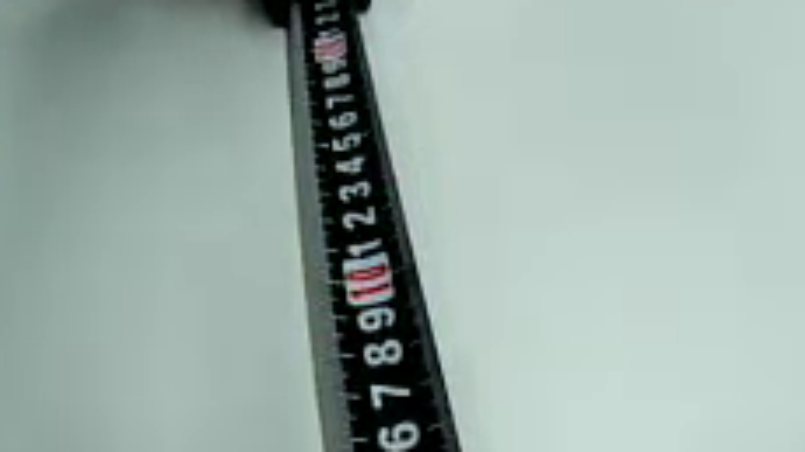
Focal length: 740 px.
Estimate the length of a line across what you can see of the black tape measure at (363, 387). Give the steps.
Actual size ≈ 2.7 cm
Edges: (318, 399), (437, 370)
Apparent size = √((437 - 318)² + (399 - 370)²) = 122 px
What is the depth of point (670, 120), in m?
0.209
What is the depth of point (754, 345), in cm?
16.7
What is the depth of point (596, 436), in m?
0.155
